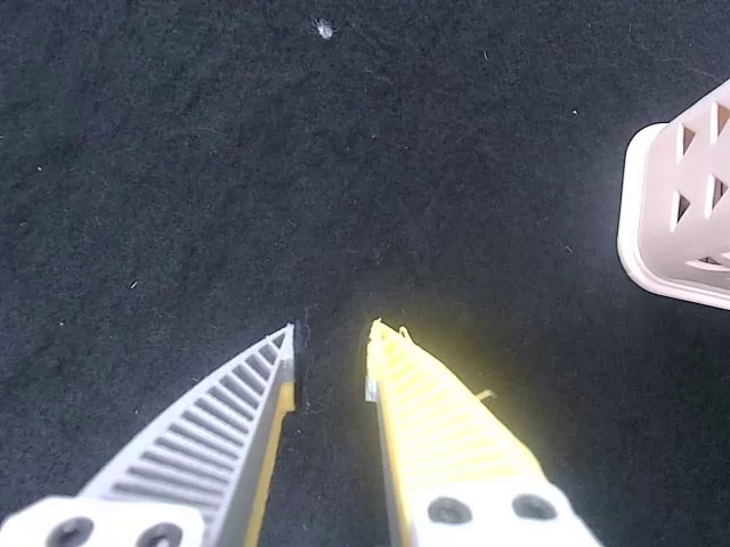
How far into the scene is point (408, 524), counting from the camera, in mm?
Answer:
75 millimetres
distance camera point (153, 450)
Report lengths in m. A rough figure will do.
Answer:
0.09 metres
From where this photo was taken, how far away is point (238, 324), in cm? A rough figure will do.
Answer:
19 centimetres
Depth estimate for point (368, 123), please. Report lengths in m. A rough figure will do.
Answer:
0.21 metres
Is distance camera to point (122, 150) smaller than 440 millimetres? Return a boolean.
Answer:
true
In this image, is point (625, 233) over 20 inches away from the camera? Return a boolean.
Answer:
false
